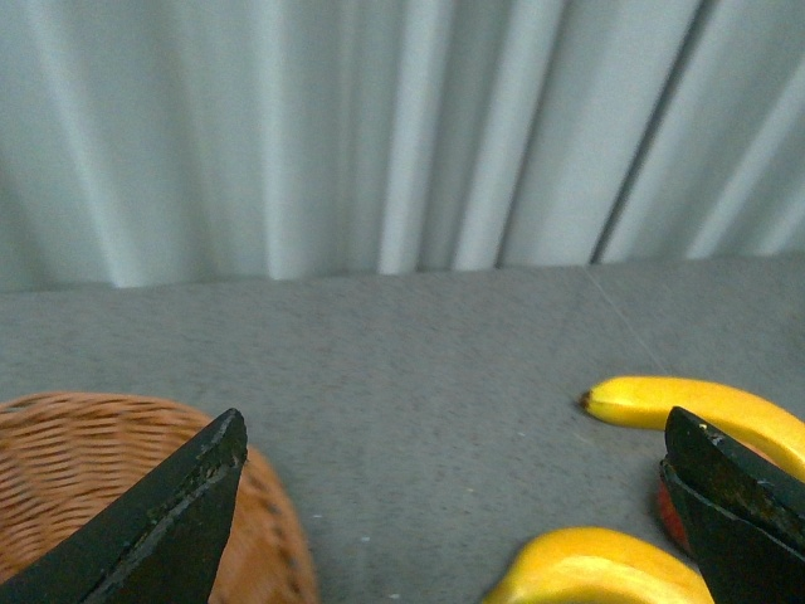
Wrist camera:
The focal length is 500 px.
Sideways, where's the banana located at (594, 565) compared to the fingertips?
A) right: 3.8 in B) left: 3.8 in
A) right: 3.8 in
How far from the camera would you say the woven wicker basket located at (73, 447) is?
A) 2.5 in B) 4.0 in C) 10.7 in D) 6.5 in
C) 10.7 in
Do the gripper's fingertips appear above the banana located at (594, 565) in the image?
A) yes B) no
A) yes
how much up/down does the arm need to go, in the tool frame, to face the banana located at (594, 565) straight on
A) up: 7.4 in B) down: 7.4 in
B) down: 7.4 in
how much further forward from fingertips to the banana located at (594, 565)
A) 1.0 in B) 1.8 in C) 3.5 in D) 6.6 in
C) 3.5 in
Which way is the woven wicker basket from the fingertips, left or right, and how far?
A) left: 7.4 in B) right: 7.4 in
A) left: 7.4 in
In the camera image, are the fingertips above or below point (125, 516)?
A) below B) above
B) above
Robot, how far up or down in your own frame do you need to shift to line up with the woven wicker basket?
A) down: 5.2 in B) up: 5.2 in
A) down: 5.2 in
